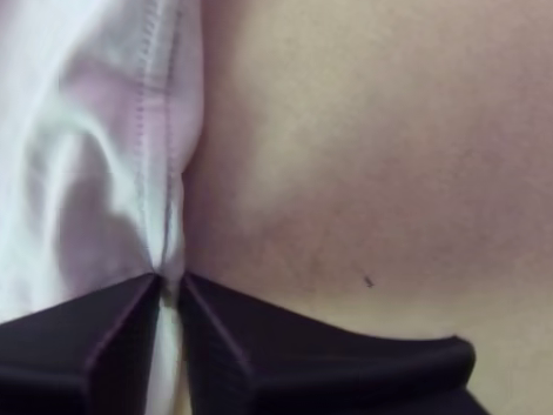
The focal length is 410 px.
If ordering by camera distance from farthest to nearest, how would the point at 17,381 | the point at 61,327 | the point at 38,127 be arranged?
the point at 38,127 > the point at 61,327 > the point at 17,381

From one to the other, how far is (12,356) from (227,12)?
0.309ft

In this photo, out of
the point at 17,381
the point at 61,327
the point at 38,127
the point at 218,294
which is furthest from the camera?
the point at 38,127

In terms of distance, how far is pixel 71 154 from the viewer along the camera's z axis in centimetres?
10.1

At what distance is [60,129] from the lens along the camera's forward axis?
3.96 inches

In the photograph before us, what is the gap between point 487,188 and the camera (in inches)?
3.80

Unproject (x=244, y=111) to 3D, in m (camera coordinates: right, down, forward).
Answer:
(-0.008, -0.025, 0.102)

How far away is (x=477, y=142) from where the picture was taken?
0.10m

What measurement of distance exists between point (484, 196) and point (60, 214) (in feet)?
0.39

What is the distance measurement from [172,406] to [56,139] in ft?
0.30

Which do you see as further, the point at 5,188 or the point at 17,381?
the point at 5,188

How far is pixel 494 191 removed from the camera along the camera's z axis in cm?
9.6

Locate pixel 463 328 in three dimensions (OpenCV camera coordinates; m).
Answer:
(0.055, 0.034, 0.104)

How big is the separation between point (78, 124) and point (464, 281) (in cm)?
11.5

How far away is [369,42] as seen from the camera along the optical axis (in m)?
0.10

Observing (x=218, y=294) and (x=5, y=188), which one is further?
(x=5, y=188)

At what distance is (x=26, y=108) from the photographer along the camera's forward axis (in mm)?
106

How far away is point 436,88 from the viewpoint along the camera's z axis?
9.4 centimetres

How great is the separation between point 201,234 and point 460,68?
8.2cm

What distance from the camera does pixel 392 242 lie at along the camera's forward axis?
4.05 inches

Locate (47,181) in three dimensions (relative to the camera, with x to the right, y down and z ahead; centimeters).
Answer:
(-6.7, -0.7, 10.5)

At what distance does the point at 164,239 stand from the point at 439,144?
7.6cm

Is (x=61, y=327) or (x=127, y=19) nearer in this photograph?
(x=61, y=327)
